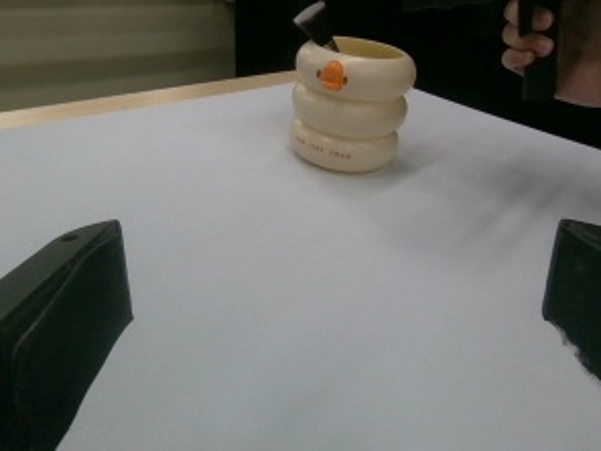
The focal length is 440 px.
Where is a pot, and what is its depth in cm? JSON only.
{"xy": [352, 100], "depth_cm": 35.1}
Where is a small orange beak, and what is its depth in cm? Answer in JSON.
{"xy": [331, 76], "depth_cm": 34.0}
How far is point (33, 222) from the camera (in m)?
0.279
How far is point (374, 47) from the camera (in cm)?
40.1
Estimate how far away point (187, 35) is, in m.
1.725
